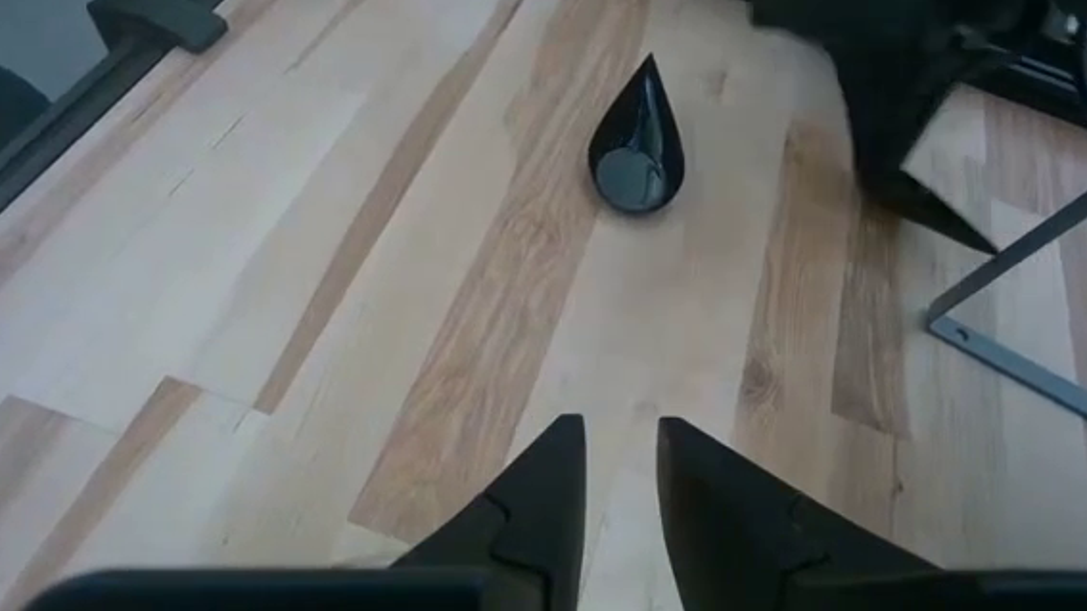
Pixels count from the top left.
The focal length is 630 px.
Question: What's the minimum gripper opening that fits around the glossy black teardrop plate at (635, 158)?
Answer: Approx. 5 cm

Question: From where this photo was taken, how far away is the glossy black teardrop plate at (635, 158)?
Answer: Approx. 32 cm

